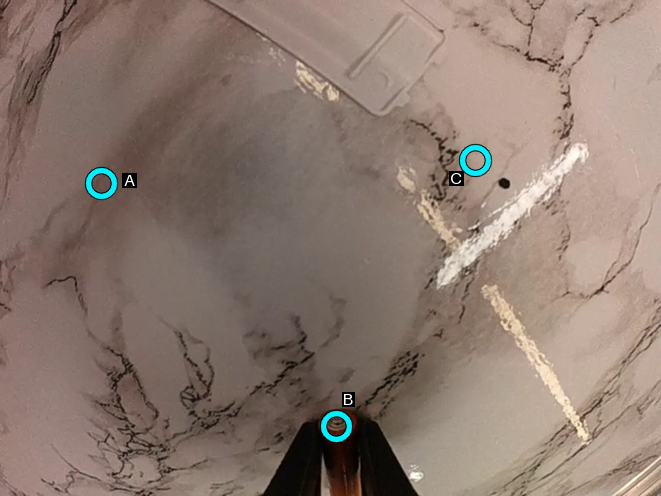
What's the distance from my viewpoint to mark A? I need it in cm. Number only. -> 7.0
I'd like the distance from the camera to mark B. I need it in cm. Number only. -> 8.6
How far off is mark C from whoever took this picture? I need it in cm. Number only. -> 6.9
